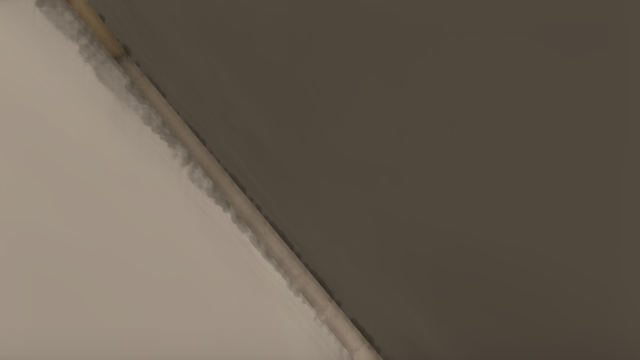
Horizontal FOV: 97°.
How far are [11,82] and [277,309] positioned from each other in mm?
167

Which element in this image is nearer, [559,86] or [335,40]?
[559,86]

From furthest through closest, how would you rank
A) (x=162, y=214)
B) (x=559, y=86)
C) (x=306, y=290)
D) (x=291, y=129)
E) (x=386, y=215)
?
(x=306, y=290) → (x=291, y=129) → (x=386, y=215) → (x=162, y=214) → (x=559, y=86)

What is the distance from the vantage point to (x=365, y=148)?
6.77 inches

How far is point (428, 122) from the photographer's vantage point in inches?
4.58

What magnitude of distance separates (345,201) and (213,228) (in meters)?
0.123

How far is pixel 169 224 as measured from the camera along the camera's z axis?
0.095 m

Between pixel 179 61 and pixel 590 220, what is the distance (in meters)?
0.580

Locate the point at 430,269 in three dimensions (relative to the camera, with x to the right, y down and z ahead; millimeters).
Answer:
(82, 66, 211)

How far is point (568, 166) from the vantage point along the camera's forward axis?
0.083 m

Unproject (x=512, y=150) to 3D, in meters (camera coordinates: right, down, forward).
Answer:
(0.064, -0.010, 0.094)

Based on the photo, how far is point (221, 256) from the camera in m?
0.141

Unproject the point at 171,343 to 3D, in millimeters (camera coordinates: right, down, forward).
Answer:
(-23, 26, 44)

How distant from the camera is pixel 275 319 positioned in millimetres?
150

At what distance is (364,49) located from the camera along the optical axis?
11.9 cm

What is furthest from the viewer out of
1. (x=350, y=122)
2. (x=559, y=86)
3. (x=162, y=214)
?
(x=350, y=122)

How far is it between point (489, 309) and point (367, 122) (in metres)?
0.140

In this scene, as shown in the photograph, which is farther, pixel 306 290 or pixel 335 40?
pixel 306 290

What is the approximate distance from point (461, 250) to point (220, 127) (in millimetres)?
585

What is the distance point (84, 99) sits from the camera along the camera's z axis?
4.65 inches

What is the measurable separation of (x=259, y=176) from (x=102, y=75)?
0.387 m

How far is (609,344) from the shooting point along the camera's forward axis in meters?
0.115

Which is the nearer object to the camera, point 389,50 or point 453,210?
point 389,50
